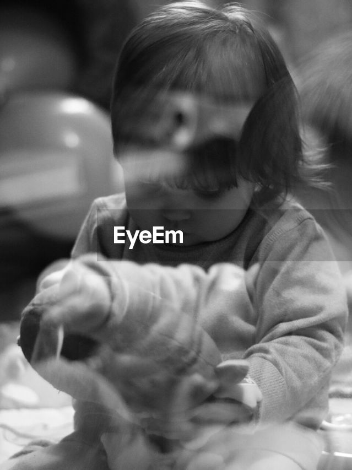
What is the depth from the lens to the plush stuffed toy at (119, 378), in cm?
157.2
